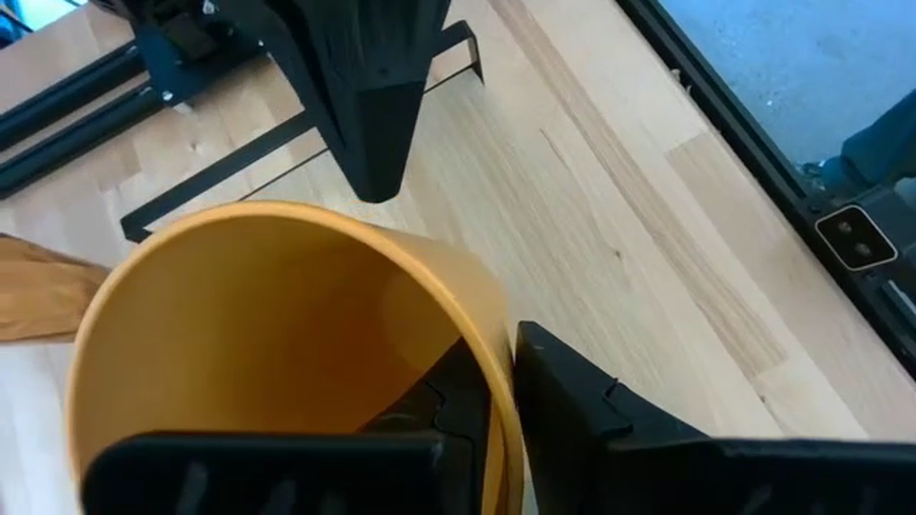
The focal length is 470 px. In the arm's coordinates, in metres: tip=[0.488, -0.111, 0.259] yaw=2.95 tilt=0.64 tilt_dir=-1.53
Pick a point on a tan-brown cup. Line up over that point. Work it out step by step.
Tan-brown cup: pixel (272, 321)
Going straight down, the gripper lands at: (535, 376)
Offset right in the picture ~ -0.069 m
Offset up in the picture ~ 0.008 m
Picture right, in the arm's axes = (cos(yaw), sin(yaw)) = (cos(2.95), sin(2.95)) = (-0.982, 0.190)
Picture up, in the arm's axes = (-sin(yaw), cos(yaw)) = (-0.190, -0.982)
Move = offset right * picture right + offset up * picture up = -0.069 * (-0.982, 0.190) + 0.008 * (-0.190, -0.982) = (0.066, -0.021) m
Goal = tip + move = (0.488, -0.111) + (0.066, -0.021) = (0.554, -0.132) m
Length of the move = sqrt(0.066**2 + (-0.021)**2) = 0.069 m
Already lined up (within 0.02 m)? 0.069 >= 0.02, so no
